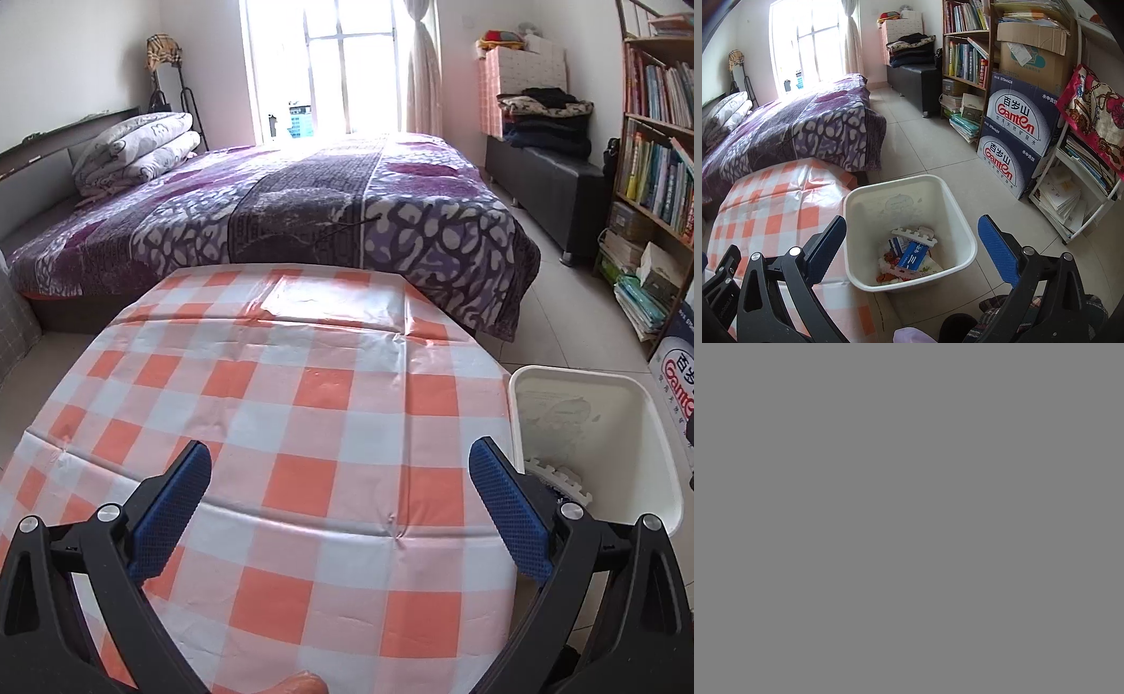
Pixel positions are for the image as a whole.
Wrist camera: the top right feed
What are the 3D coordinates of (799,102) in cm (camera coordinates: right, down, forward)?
(-66.7, -41.4, 72.0)

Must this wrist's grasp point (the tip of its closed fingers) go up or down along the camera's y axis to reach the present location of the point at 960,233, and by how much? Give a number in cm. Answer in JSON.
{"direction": "down", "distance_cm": 7.9}

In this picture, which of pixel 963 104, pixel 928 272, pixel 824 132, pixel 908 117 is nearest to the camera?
pixel 928 272

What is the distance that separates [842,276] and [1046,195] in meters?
0.718

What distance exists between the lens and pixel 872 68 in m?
1.990

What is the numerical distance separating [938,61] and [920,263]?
3.851ft

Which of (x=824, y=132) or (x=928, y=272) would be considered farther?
(x=824, y=132)

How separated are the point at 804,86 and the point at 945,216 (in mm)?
2693

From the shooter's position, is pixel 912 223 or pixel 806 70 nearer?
pixel 912 223

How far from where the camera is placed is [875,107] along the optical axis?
4.940 feet

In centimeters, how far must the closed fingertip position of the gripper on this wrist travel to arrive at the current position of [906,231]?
38.0

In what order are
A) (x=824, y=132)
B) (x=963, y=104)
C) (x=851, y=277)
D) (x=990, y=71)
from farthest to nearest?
1. (x=963, y=104)
2. (x=990, y=71)
3. (x=824, y=132)
4. (x=851, y=277)

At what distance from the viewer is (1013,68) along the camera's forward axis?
1.524 feet

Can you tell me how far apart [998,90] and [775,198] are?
2.920ft

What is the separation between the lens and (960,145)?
3.081 ft

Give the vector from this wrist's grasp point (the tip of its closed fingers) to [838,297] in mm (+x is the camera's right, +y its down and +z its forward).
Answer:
(-115, 157, 46)

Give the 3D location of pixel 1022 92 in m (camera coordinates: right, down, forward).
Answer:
(0.411, -0.301, 0.455)

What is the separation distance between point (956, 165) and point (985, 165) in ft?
0.526

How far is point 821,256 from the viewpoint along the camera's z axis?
0.068 metres

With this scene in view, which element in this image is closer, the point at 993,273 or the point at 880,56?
the point at 993,273

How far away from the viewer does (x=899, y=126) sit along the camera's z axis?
1.143m

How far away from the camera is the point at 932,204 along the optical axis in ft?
1.343

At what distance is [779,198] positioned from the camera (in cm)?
31.5

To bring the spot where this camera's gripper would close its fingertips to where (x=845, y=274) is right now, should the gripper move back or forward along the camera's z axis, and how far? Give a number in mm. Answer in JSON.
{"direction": "forward", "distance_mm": 78}

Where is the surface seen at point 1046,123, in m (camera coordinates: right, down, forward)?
(0.459, -0.168, 0.401)

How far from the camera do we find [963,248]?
0.280 meters

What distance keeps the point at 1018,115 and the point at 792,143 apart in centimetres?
85.5
